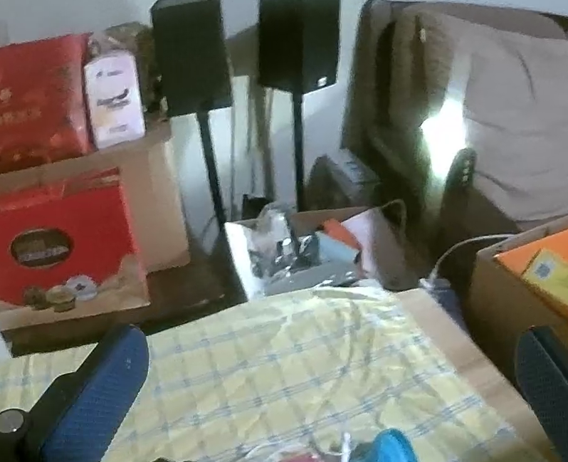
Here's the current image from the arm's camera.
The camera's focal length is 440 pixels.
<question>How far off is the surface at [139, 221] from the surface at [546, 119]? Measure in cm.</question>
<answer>Somewhere around 98 centimeters.</answer>
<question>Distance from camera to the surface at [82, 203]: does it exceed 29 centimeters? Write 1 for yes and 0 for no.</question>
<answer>1</answer>
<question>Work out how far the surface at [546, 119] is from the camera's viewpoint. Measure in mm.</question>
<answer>It's roughly 950 millimeters from the lens.</answer>
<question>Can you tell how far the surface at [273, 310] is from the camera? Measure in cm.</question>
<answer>49 centimeters, roughly.</answer>
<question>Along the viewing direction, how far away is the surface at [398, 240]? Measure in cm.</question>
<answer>The depth is 89 centimeters.</answer>
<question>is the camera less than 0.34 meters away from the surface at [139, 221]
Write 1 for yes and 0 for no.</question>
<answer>0</answer>
